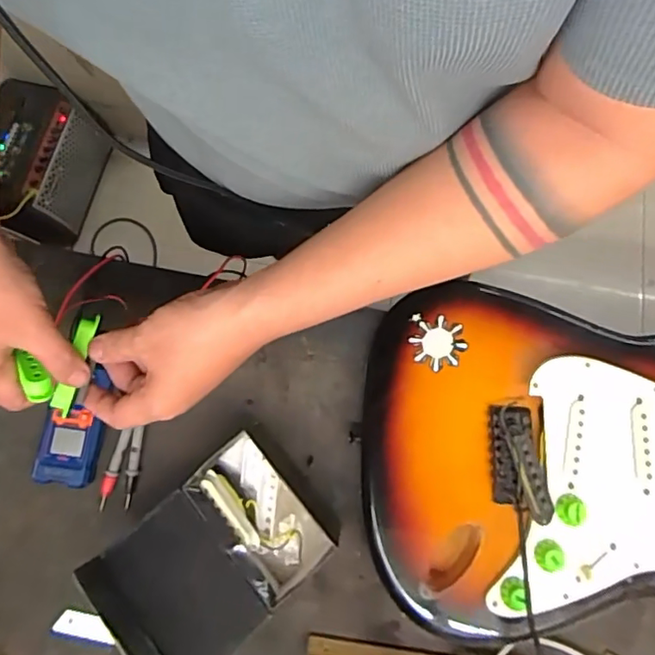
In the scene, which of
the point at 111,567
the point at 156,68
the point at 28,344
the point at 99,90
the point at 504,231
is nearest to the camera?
the point at 156,68

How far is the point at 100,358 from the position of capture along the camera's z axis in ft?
1.396

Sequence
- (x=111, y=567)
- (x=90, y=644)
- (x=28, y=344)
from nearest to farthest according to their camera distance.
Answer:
(x=28, y=344) < (x=111, y=567) < (x=90, y=644)

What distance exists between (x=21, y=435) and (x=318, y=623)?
346mm

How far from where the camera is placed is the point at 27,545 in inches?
22.11

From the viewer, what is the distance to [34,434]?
1.910 ft

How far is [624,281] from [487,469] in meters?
1.097

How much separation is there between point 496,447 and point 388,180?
0.949ft

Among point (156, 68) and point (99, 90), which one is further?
point (99, 90)

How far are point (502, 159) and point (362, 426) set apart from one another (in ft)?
1.072

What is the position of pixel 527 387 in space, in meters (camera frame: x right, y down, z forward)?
(0.186, 0.050, 0.545)

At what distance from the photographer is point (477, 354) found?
556 mm

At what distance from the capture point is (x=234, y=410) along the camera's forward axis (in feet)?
1.932

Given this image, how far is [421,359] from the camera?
1.837ft

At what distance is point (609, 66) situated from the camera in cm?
23.7

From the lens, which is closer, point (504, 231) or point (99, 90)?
point (504, 231)

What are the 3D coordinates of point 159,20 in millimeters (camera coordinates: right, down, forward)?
(-85, -156, 249)

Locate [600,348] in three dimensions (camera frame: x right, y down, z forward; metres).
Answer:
(0.258, 0.014, 0.550)

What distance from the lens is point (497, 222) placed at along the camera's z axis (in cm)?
31.4

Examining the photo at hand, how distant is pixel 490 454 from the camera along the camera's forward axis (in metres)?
0.541

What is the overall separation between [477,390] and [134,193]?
113.9cm

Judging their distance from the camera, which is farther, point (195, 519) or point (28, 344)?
point (195, 519)

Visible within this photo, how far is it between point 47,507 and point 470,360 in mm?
445
